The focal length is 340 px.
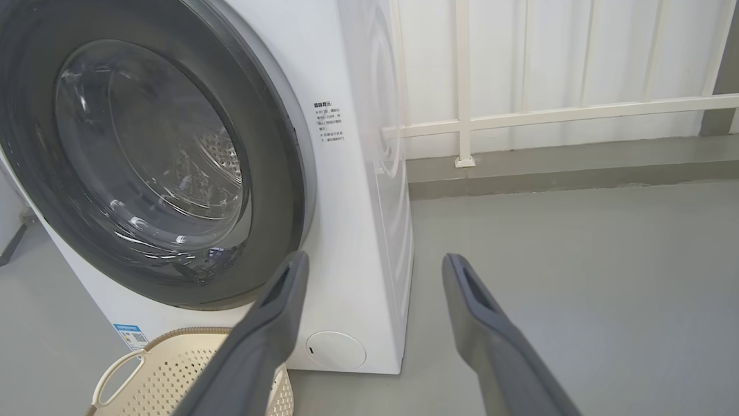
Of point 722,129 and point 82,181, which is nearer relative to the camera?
point 82,181

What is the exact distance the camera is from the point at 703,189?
3.339ft

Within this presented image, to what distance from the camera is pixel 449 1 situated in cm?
95.7

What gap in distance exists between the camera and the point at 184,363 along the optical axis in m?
0.610

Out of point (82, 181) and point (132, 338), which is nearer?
point (82, 181)

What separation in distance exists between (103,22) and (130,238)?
0.985 ft

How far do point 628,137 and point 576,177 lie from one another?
0.255 m

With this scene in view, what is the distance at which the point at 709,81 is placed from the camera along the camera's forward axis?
102.2 cm

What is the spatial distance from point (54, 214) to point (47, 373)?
501mm

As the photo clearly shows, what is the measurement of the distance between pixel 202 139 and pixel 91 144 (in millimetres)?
190

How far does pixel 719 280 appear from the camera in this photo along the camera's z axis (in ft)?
2.235

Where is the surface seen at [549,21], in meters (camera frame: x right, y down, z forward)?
(0.535, -0.556, 1.000)

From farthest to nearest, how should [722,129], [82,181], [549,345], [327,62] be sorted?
[722,129]
[549,345]
[82,181]
[327,62]

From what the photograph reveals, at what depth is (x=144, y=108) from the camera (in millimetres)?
442

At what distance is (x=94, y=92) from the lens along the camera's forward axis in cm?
44.5

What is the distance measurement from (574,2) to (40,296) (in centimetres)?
182.1

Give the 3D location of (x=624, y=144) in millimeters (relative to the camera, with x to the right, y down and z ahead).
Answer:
(907, -227, 1202)

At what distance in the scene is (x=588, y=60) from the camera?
1.027 m

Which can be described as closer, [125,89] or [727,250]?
[125,89]

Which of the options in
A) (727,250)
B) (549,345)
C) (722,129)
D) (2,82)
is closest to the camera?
(2,82)

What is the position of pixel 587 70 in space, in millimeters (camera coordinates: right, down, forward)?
(673, -424, 1042)

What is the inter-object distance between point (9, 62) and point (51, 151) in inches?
4.92

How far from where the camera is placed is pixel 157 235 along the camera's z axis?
51.5 cm
